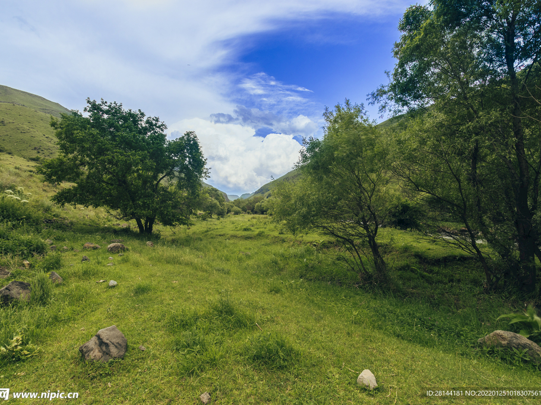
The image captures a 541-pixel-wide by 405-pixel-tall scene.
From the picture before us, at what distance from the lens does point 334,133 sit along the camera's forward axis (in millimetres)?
9951

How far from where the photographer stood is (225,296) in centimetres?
725

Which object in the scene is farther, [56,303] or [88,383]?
[56,303]

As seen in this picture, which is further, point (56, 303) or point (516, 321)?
point (516, 321)

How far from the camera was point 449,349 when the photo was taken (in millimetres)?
6179

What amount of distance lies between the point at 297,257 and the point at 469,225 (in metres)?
8.74

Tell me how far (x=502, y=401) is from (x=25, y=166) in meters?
51.0

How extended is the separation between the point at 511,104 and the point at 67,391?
14921mm

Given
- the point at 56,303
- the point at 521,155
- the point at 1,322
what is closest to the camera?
the point at 1,322

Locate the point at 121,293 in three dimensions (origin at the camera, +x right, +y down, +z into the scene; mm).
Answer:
(-4994, 3050, 6898)

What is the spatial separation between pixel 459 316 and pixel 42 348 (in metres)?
11.8

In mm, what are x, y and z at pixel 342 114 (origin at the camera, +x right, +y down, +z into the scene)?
(3278, -4043, 10193)

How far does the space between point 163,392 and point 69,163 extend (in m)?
18.8

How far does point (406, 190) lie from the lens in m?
11.0

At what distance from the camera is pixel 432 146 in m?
9.08

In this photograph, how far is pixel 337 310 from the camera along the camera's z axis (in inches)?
318

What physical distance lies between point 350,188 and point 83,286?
10.9 metres

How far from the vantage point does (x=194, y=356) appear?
4.48m

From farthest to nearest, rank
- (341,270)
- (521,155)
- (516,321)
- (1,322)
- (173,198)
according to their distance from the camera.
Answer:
(173,198)
(341,270)
(521,155)
(516,321)
(1,322)

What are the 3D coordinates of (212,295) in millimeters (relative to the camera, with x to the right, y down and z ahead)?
(-2101, 3349, 7647)

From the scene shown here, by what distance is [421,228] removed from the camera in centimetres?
1162

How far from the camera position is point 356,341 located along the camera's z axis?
5924 millimetres

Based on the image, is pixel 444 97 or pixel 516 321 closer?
pixel 516 321
